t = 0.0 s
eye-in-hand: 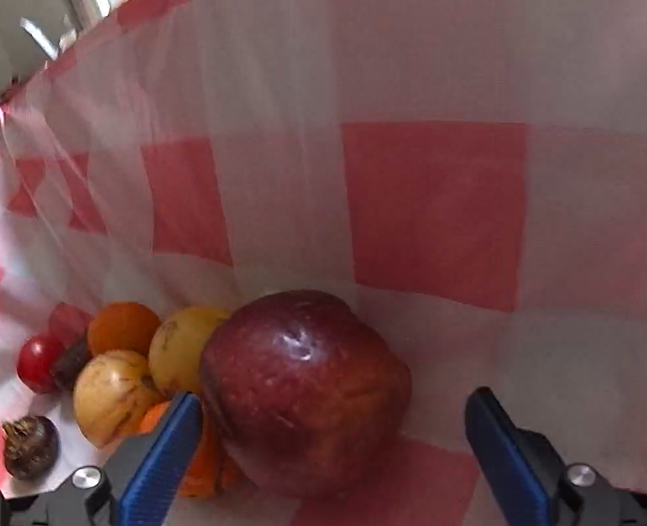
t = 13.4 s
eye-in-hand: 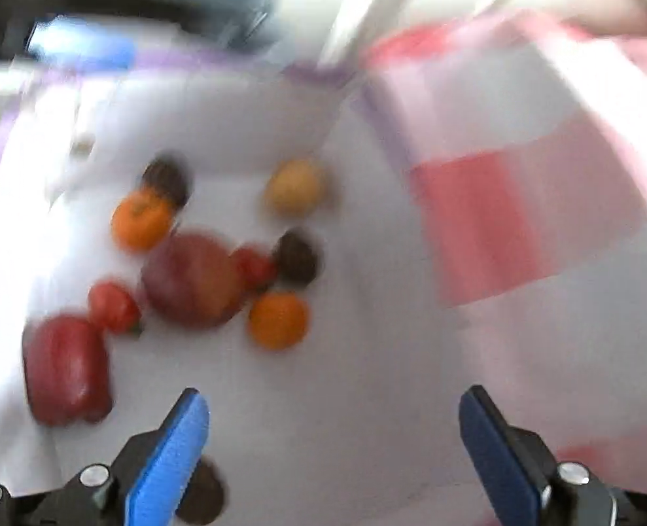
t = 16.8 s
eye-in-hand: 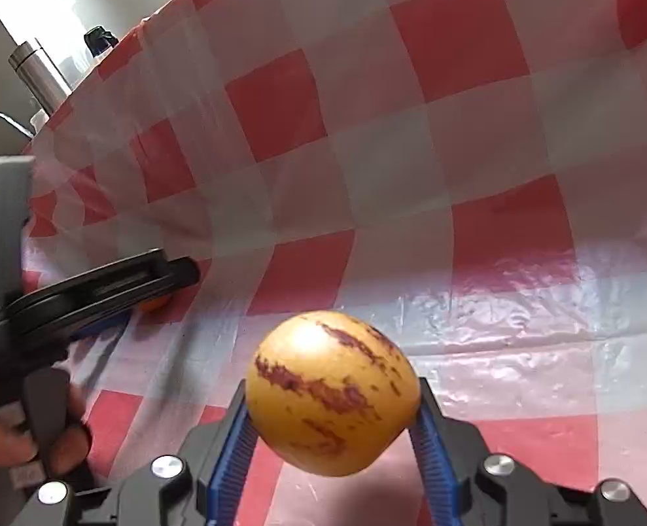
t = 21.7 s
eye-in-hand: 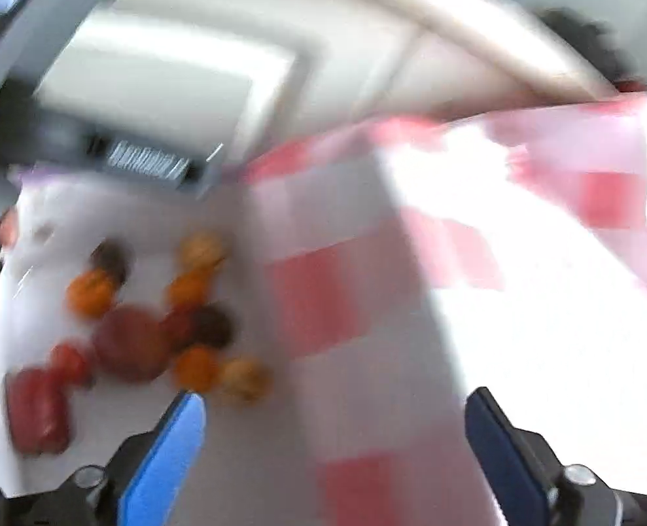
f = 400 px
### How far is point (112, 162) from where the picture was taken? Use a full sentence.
The distance between the lens and point (112, 162) is 14.6 centimeters.

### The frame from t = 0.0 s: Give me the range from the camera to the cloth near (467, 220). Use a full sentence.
The cloth near (467, 220) lies at roughly 10.8 centimeters from the camera.

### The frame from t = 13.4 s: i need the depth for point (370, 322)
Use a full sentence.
Point (370, 322) lies at roughly 30.0 centimeters from the camera.

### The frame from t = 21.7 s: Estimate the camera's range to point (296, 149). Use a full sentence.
The distance between the lens and point (296, 149) is 26.5 centimeters.

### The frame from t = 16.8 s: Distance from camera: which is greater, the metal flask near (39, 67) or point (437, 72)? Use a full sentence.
When the metal flask near (39, 67) and point (437, 72) are compared by camera distance, the farther is the metal flask near (39, 67).

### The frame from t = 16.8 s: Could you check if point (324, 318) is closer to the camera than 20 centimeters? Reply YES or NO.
YES

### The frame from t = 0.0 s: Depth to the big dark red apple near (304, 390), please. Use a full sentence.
Along the camera's viewing axis, the big dark red apple near (304, 390) is 9.7 centimeters out.

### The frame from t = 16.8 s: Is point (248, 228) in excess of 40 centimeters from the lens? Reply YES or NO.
NO

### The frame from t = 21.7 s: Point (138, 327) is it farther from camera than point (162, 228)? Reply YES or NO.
NO

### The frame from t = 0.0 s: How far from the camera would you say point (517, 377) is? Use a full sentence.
The distance from the camera to point (517, 377) is 11.2 centimeters.

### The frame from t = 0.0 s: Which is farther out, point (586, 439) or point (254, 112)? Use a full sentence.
Of point (586, 439) and point (254, 112), the one farther from the camera is point (254, 112).

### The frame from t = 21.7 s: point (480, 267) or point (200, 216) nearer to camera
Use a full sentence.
Of point (480, 267) and point (200, 216), the shallower in depth is point (480, 267).

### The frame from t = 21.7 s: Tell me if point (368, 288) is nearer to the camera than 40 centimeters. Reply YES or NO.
YES

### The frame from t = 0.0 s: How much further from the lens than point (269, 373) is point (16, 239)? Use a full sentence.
Seen from the camera, point (16, 239) lies further off than point (269, 373) by about 16.1 centimeters.

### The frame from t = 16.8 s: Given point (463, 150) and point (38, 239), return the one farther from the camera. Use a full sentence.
As for point (463, 150) and point (38, 239), the farther away is point (38, 239).

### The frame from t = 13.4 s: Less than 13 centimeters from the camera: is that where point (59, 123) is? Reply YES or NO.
NO

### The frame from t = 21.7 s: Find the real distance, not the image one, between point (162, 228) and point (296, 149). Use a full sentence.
Taking depth into account, point (162, 228) and point (296, 149) are 20.2 centimeters apart.

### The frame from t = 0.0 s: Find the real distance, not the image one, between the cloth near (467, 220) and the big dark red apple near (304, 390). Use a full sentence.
distance from the cloth near (467, 220) to the big dark red apple near (304, 390) is roughly 6.4 centimeters

